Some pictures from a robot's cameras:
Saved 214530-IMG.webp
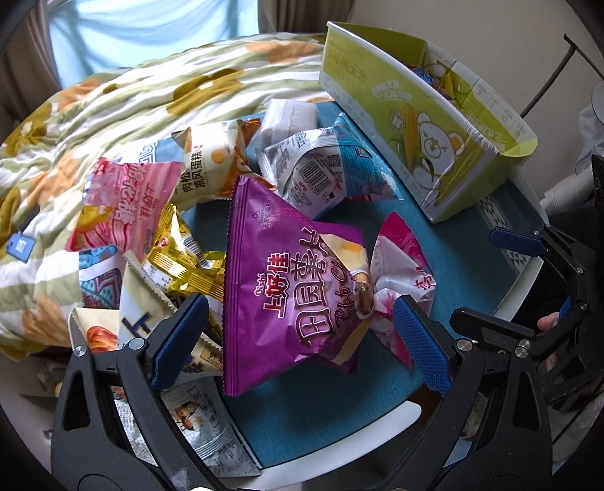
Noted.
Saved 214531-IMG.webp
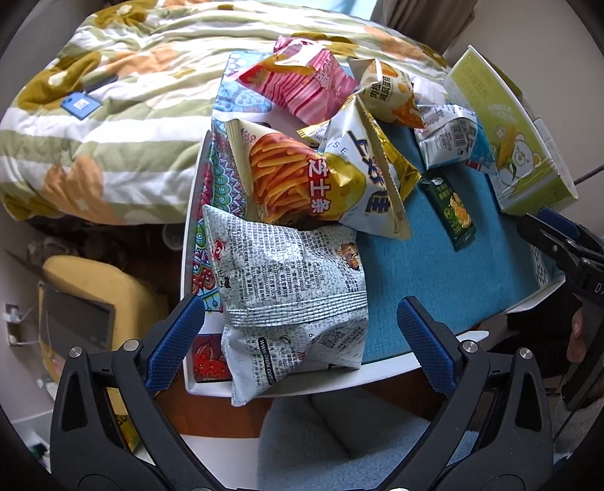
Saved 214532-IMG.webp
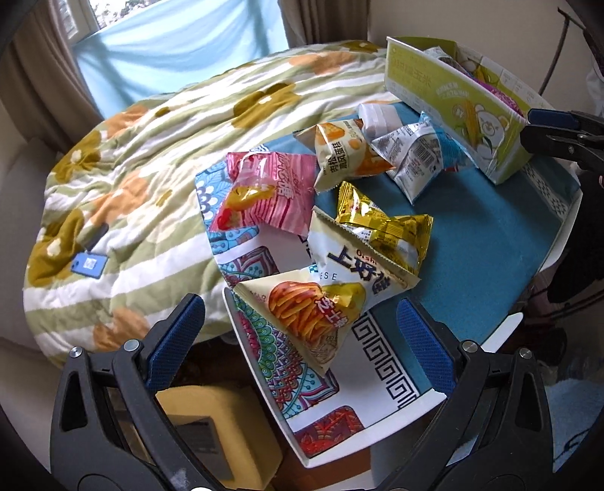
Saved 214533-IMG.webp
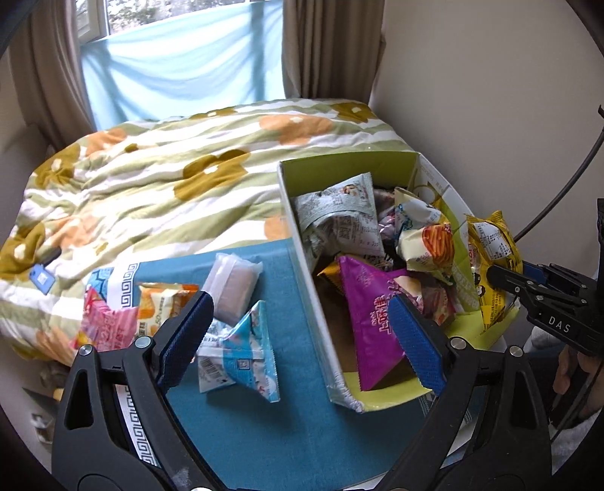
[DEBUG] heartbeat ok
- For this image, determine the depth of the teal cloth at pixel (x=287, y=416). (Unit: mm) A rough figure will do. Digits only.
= 229
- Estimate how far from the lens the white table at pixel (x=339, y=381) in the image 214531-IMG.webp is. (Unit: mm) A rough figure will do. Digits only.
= 135
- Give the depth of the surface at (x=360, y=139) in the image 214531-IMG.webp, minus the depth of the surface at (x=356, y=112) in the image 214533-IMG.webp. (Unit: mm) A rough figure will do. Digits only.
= -917
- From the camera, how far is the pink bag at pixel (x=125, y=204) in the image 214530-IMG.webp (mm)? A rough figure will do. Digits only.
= 164
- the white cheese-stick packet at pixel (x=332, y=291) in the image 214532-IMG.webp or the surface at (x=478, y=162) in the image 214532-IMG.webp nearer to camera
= white cheese-stick packet at pixel (x=332, y=291) in the image 214532-IMG.webp
